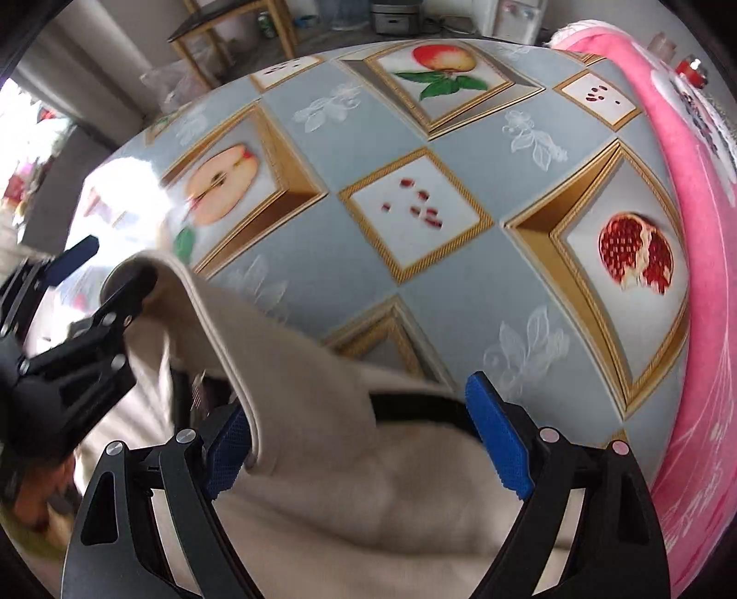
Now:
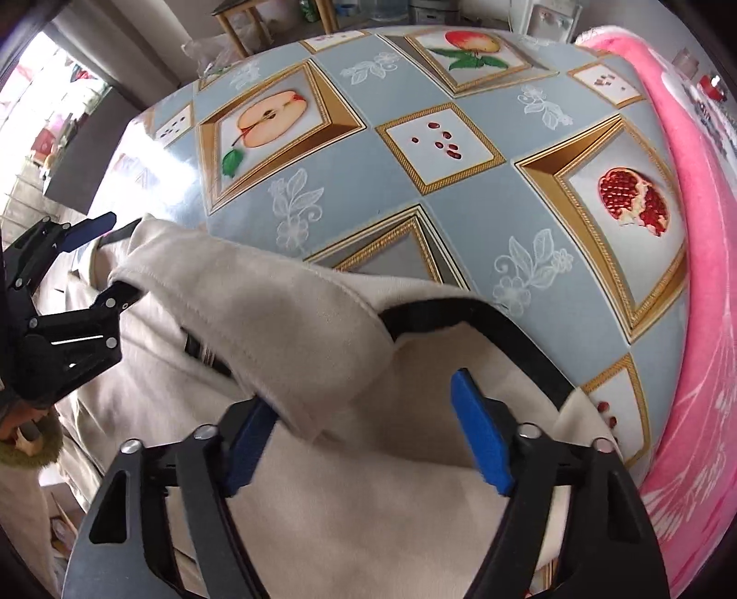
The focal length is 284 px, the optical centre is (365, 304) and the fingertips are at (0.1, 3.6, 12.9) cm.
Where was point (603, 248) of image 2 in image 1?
[602, 321]
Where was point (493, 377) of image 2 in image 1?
[476, 481]
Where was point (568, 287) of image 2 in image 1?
[563, 373]
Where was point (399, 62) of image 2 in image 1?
[361, 95]
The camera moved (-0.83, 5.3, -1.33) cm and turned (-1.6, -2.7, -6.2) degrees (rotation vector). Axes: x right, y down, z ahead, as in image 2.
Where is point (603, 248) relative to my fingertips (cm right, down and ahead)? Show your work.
In image 1: (602, 321)
Lens distortion: too large to triangulate
Estimated depth ≈ 12.0 cm
Right of the camera ≈ 13.9 cm
Down from the camera ≈ -3.3 cm
Offset = (right, down, depth) - fingertips = (13.9, -3.3, 12.0) - (0.1, 3.6, 12.9) = (13.8, -6.9, -0.9) cm
Would closing now pinch that exact spot? no
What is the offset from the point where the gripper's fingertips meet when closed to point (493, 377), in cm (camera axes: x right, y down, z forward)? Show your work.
In image 1: (476, 481)
Lens distortion: too large to triangulate
Estimated depth ≈ 12.7 cm
Right of the camera ≈ 6.3 cm
Down from the camera ≈ 3.6 cm
Offset = (right, down, depth) - fingertips = (6.3, 3.6, 12.7) - (0.1, 3.6, 12.9) = (6.2, 0.0, -0.2) cm
Would closing now pinch that exact spot? no
